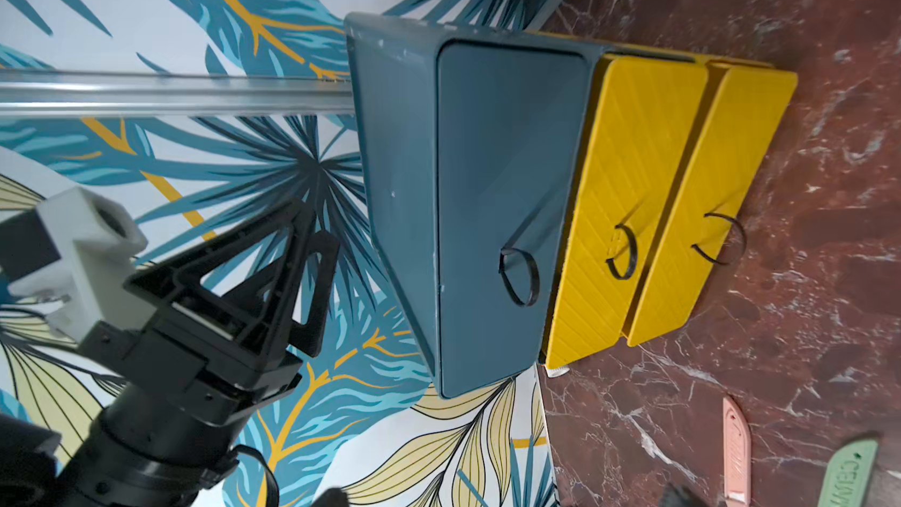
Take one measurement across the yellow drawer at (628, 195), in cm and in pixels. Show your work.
Actual size ≈ 17.9 cm
Edges: (594, 352), (658, 59)
Size in pixels = √((658 − 594)² + (352 − 59)²) = 300 px
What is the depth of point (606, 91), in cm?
16.9
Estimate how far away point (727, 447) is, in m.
0.30
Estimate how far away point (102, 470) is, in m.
0.17
